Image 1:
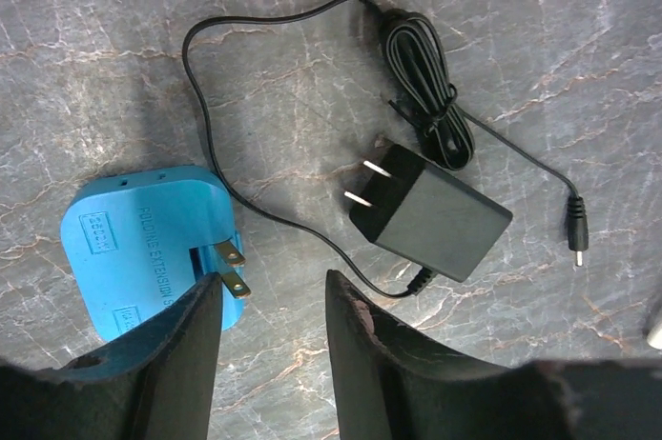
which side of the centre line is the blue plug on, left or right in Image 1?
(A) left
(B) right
(A)
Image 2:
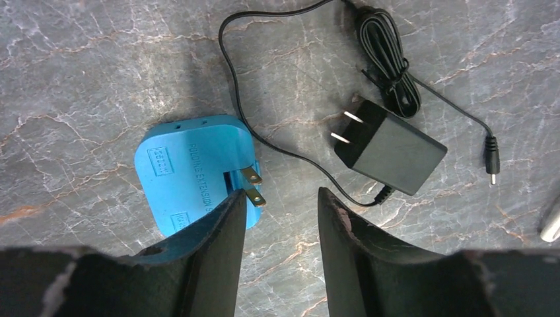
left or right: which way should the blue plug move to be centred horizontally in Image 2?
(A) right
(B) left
(A)
